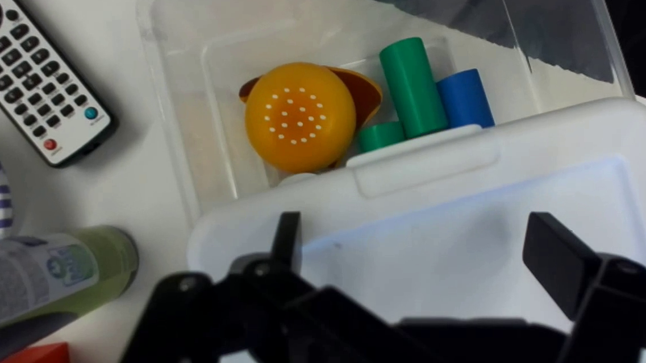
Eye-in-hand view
Say whether pixel 122,329 sits closer to the lens than pixel 597,237 does. (Y/N)
Answer:
N
Tell me if pixel 76,145 is beyond 0.5 m from the camera. (Y/N)
Answer:
N
I need to know if pixel 210,233 is closer than 0.2 m to the camera. (Y/N)
Answer:
Y
pixel 184,282 vs pixel 432,53, which is further away
Answer:
Pixel 432,53
Measure how far pixel 432,53 and pixel 184,282 are from each other. [m] Roughly is fine.
Answer:
Approximately 0.24 m
Find the depth of pixel 137,245. [m] Roughly is fine.
Answer:
Approximately 0.27 m
